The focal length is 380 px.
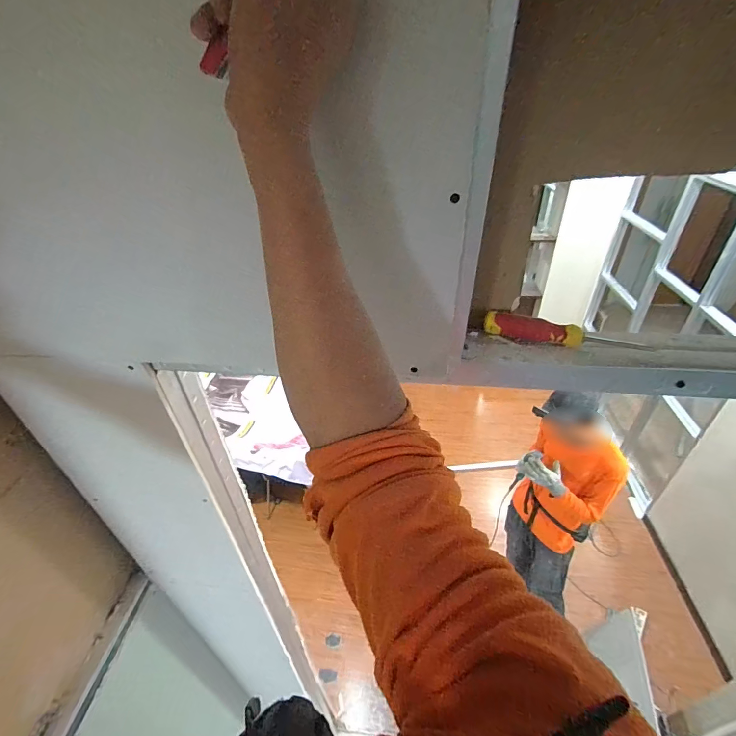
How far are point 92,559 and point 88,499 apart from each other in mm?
143

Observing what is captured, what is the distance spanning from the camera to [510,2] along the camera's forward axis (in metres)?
0.25

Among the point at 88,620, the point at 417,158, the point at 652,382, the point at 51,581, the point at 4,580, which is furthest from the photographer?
the point at 88,620

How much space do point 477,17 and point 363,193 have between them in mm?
136

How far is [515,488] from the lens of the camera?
79.08 inches

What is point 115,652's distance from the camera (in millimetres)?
801

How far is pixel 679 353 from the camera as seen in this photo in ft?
1.38

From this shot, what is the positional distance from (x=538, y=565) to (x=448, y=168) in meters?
2.23

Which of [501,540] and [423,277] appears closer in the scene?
[423,277]

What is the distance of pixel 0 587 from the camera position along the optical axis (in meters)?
0.61

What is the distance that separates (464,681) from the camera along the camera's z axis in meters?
0.17

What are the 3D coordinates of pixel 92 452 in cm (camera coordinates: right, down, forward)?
(-49.4, 15.1, 68.9)

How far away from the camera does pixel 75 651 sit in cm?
75.2

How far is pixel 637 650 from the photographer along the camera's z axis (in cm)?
196.5

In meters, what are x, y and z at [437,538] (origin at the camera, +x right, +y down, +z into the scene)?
(0.041, 0.099, 0.223)

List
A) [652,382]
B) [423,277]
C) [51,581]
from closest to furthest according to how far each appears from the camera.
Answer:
[423,277] < [652,382] < [51,581]

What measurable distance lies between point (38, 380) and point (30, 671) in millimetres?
529

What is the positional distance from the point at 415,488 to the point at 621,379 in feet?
1.05

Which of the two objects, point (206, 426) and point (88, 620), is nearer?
point (206, 426)

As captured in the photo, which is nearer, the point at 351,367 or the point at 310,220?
the point at 310,220

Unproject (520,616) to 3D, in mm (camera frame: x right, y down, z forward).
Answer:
(71, 115, 178)

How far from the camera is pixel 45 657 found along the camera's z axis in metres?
0.69

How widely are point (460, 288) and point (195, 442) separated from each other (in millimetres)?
490
